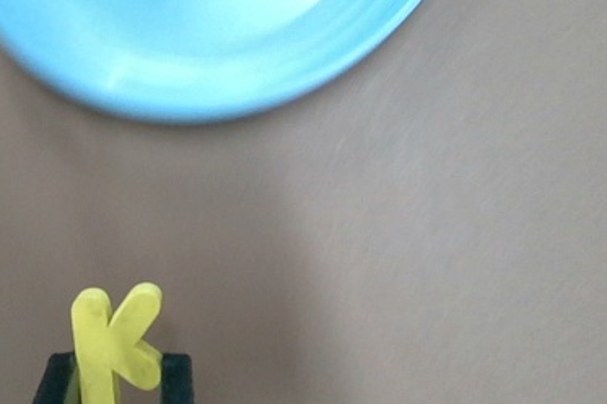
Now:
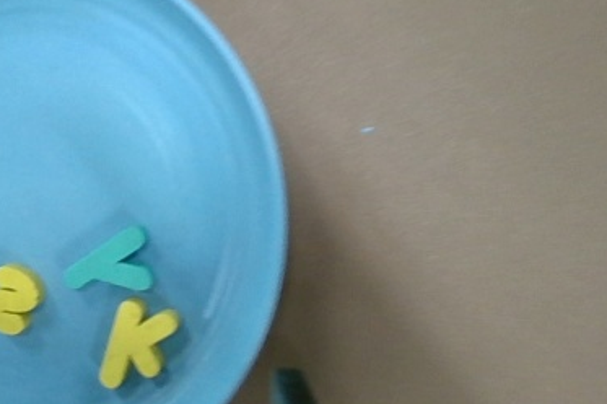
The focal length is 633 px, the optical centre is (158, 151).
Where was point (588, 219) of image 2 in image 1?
out of view
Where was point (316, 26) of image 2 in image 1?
out of view
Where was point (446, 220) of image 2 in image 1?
[596, 2]
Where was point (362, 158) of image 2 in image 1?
out of view
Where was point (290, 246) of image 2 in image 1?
out of view
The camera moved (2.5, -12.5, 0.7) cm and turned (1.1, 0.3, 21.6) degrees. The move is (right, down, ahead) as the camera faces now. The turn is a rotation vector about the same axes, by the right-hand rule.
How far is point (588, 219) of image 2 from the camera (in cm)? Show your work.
In image 1: out of view, so can't triangulate
Estimated depth ~ 20.6 cm
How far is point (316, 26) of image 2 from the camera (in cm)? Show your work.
In image 1: out of view, so can't triangulate
Estimated depth ~ 22.4 cm
